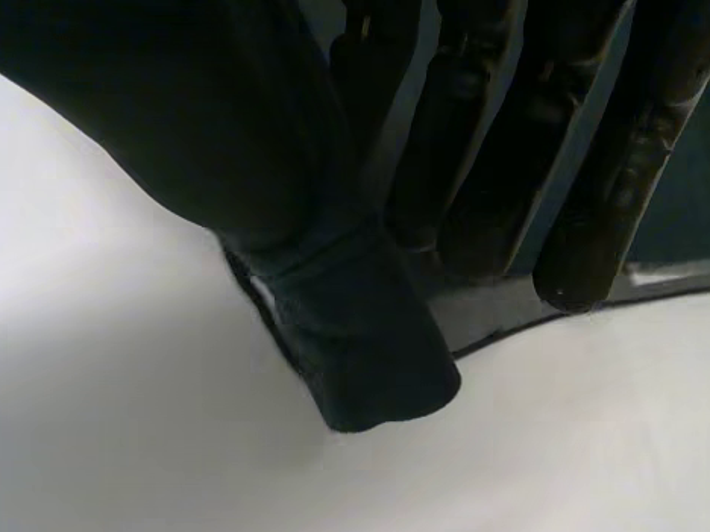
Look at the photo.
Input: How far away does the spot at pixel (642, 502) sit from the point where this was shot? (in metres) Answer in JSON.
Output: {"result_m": 0.402}
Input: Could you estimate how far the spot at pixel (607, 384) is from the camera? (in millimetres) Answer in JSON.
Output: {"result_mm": 411}
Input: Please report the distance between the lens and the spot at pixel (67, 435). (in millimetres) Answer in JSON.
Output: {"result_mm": 337}
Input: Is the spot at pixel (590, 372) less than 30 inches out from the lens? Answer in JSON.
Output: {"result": true}
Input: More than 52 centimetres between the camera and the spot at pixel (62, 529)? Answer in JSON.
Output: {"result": false}
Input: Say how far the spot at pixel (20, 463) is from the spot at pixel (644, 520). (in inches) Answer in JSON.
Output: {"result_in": 15.7}
